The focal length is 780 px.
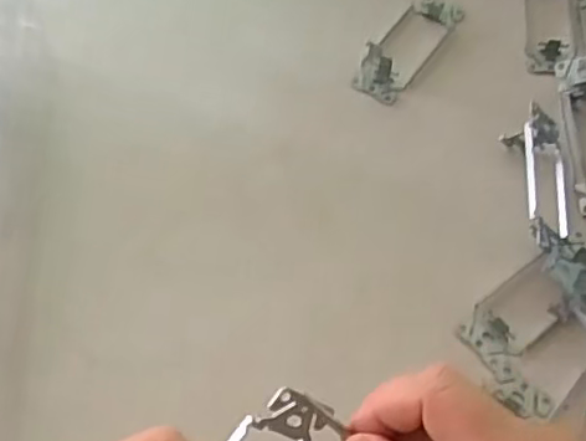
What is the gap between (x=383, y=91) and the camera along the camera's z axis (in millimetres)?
519

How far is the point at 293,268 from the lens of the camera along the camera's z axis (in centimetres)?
45.3

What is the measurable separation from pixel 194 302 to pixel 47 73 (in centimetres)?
18.0

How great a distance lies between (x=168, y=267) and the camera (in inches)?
17.76

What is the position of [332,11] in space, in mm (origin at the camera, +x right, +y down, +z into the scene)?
(28, -148, 556)

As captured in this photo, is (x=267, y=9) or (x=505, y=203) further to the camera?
(x=267, y=9)

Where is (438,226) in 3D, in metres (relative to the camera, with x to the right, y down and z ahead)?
(0.086, 0.004, 0.462)

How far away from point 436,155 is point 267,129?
0.108 meters

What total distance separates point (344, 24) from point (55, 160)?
0.221 m

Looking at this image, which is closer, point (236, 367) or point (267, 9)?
point (236, 367)

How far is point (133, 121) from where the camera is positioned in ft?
1.617

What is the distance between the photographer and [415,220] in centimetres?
46.4

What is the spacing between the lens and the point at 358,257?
0.455 meters

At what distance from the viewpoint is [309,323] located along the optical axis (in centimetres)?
43.9

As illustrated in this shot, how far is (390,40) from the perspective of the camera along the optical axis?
54.3cm

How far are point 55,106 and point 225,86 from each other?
0.108 meters

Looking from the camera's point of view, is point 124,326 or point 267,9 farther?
point 267,9

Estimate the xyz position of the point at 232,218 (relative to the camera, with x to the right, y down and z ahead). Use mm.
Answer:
(-36, -1, 468)

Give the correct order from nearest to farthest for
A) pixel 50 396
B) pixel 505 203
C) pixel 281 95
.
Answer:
pixel 50 396 → pixel 505 203 → pixel 281 95

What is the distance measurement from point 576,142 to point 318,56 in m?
0.179

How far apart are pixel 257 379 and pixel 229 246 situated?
0.265 ft

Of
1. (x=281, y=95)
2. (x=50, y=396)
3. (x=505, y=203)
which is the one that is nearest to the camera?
(x=50, y=396)

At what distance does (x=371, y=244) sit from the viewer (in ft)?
1.503
